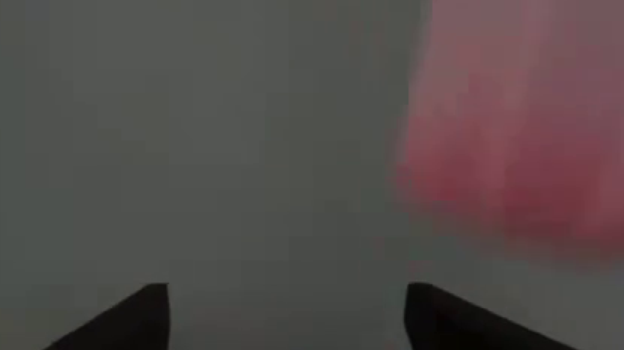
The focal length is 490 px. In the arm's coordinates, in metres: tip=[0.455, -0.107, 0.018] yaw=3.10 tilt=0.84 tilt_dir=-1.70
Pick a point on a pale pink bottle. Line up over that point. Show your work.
Pale pink bottle: pixel (564, 96)
Spot straight below the gripper: (276, 332)
Offset right in the picture ≈ 0.104 m
Offset up in the picture ≈ 0.083 m
Picture right, in the arm's axes = (cos(yaw), sin(yaw)) = (cos(3.10), sin(3.10)) = (-0.999, 0.042)
Picture up, in the arm's axes = (-sin(yaw), cos(yaw)) = (-0.042, -0.999)
Move = offset right * picture right + offset up * picture up = 0.104 * (-0.999, 0.042) + 0.083 * (-0.042, -0.999) = (-0.107, -0.079) m
Target = tip + move = (0.455, -0.107) + (-0.107, -0.079) = (0.348, -0.186) m
Length of the move = sqrt((-0.107)^2 + (-0.079)^2) = 0.133 m
Lined up already (within 0.02 m)? 0.133 >= 0.02, so no
